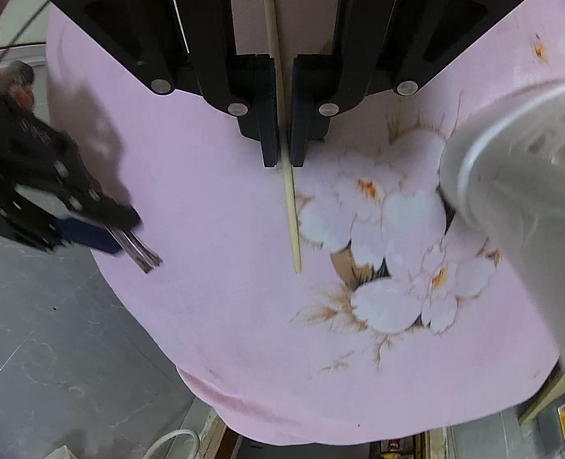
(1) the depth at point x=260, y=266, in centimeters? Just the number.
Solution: 16
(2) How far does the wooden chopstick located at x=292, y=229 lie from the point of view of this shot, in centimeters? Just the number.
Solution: 15
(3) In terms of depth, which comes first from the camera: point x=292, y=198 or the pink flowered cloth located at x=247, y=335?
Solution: point x=292, y=198
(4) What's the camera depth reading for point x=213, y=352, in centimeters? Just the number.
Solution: 22
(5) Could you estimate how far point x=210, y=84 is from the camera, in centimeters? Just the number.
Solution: 6
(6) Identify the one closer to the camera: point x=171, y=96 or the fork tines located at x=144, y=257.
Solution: point x=171, y=96
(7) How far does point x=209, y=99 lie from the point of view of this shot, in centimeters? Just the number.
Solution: 7
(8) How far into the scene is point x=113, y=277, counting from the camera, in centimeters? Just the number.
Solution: 21
